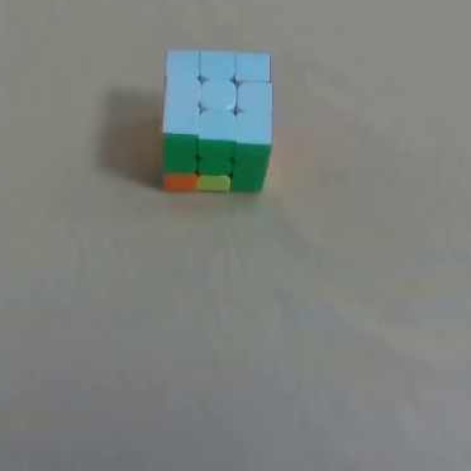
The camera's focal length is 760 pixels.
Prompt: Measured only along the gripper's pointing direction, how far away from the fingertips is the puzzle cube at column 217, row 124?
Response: about 19.8 centimeters

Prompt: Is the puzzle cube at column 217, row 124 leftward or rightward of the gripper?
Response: right

